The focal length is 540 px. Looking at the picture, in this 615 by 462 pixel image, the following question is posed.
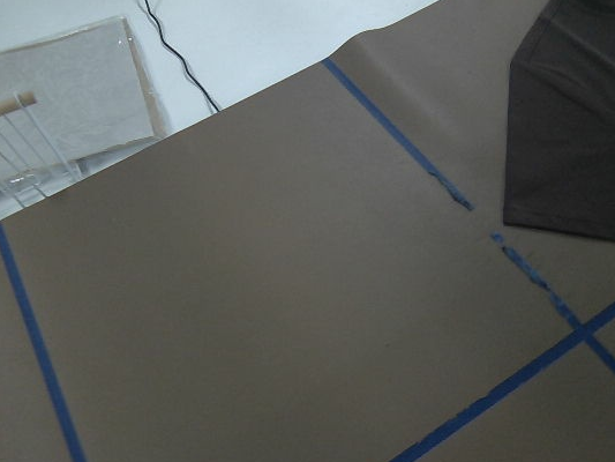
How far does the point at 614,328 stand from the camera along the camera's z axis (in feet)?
1.52

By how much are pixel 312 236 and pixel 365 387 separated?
0.480ft

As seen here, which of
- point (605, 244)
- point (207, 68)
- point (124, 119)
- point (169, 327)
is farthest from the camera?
point (207, 68)

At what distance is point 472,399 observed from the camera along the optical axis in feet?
1.41

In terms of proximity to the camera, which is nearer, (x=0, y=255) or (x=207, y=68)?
(x=0, y=255)

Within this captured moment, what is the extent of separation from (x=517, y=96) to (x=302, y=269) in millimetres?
323

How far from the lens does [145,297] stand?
18.17 inches

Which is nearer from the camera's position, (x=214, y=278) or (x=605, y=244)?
(x=214, y=278)

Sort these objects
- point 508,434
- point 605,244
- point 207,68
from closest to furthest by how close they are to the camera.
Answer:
point 508,434, point 605,244, point 207,68

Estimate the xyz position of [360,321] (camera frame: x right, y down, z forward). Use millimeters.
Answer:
(45, 78, 459)

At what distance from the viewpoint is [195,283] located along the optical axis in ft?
1.54

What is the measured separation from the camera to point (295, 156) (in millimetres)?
550

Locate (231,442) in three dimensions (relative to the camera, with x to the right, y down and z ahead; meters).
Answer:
(-0.058, 0.161, 0.403)

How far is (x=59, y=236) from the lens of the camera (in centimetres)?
48.8

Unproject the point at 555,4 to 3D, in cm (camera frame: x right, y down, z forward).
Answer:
(29.9, -27.4, 65.9)

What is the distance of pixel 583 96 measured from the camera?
0.60 meters

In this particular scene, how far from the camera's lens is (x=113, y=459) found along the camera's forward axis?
0.39 m

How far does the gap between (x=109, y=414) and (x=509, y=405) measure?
314 millimetres

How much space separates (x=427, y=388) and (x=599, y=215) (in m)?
0.25

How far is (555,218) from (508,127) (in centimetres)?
12.0

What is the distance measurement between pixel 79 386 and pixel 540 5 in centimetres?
68.7

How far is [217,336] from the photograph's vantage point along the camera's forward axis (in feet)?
1.46
